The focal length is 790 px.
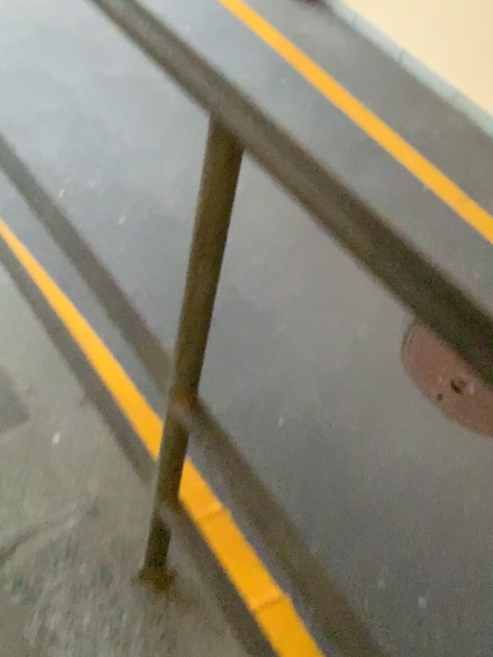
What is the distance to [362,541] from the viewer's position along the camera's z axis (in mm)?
2695

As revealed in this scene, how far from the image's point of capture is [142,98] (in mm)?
4888

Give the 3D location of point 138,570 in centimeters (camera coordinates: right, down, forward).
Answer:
(-20, 45, 144)

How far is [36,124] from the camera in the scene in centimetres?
440

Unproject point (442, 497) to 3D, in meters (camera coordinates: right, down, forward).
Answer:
(0.72, 0.62, 2.90)

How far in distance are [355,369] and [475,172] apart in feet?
6.34

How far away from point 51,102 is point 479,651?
3.75m

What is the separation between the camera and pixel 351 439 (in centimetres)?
305

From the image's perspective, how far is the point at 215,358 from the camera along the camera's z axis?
332cm

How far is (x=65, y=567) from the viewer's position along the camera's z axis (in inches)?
56.0

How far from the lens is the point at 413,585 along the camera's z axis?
2.59 m

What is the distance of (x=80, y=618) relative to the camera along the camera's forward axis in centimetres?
135

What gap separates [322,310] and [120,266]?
0.92 metres

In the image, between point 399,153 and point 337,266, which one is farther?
point 337,266

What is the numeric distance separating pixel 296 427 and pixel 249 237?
52.2 inches

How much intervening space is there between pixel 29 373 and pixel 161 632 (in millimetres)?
667

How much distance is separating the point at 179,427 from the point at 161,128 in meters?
3.71

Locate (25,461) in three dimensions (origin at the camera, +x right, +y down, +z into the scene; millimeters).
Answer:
(-445, 267, 1575)

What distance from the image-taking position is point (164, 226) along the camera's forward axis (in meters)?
3.69
